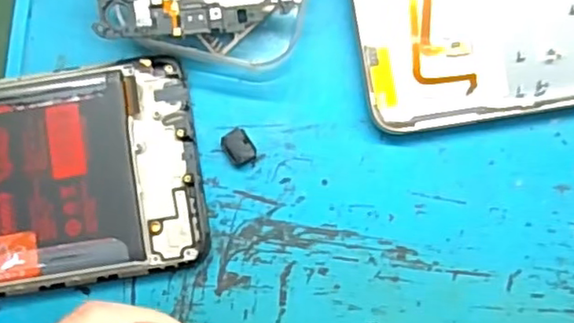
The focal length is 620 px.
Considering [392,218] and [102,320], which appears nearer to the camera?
[102,320]

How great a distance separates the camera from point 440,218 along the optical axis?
21.2 cm

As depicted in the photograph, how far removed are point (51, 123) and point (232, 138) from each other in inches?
2.39

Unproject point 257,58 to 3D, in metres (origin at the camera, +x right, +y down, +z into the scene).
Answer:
(-0.011, -0.036, 0.221)

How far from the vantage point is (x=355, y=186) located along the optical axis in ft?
0.703

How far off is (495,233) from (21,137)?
0.162m

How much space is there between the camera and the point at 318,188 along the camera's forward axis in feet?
0.702

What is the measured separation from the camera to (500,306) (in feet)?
0.681

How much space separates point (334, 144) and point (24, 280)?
113mm

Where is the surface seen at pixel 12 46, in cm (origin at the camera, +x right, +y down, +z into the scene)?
(-9.8, -4.0, 22.0)

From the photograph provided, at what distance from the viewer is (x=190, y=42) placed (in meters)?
0.218

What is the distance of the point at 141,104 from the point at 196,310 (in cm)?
7.3

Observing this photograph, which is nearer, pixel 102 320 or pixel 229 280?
pixel 102 320

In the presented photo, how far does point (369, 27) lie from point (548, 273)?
10.2 cm

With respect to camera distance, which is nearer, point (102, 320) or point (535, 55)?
point (102, 320)

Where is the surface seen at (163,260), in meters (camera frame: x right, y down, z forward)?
(-0.041, 0.033, 0.204)

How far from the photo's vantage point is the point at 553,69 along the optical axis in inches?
8.58

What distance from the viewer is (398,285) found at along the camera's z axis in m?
0.208

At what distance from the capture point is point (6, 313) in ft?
0.677

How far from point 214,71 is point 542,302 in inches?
5.32

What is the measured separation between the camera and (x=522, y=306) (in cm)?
20.8
